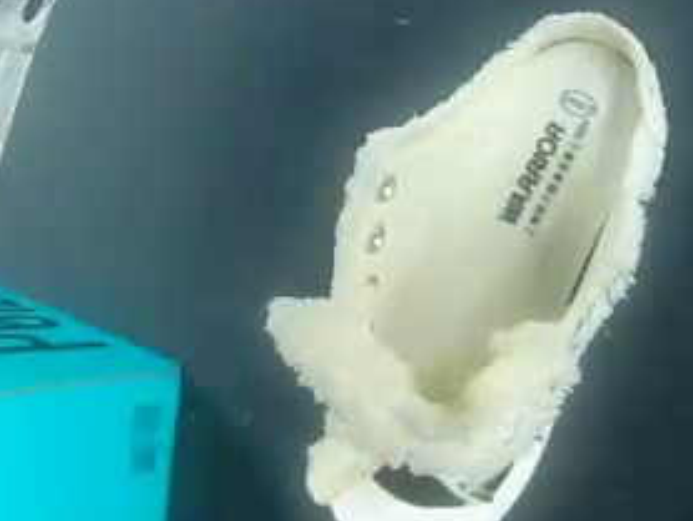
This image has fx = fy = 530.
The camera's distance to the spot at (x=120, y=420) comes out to twenty-nine centimetres.
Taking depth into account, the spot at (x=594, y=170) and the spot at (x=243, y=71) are twenty-four centimetres apart.
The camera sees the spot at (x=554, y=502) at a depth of twenty-one centimetres.
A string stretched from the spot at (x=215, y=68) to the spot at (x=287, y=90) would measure seven centimetres.
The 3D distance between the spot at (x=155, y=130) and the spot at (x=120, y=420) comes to twenty-one centimetres.
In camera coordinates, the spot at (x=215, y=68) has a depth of thirty-five centimetres.
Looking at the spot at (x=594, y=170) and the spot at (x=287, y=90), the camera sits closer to the spot at (x=594, y=170).
